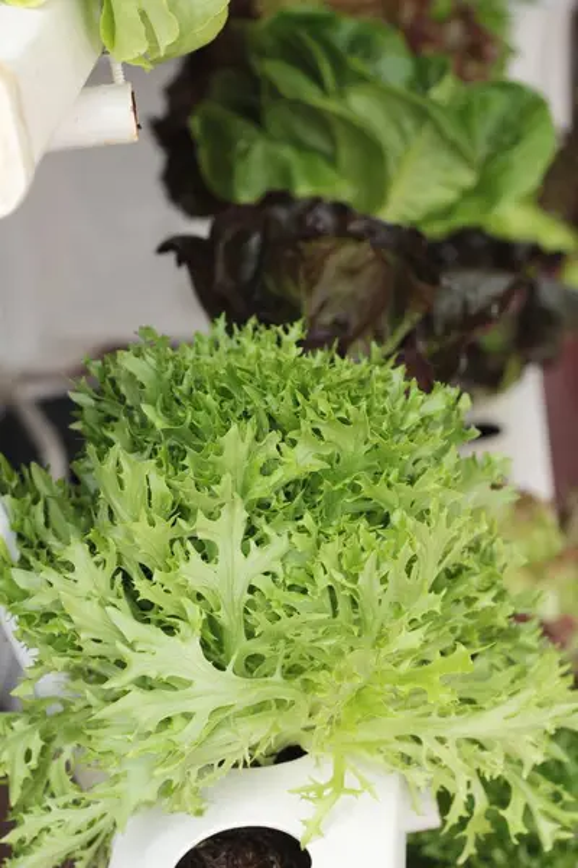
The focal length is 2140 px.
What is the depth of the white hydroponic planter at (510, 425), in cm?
132.9
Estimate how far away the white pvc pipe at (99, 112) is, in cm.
87.4
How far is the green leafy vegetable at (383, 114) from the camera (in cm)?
118.0
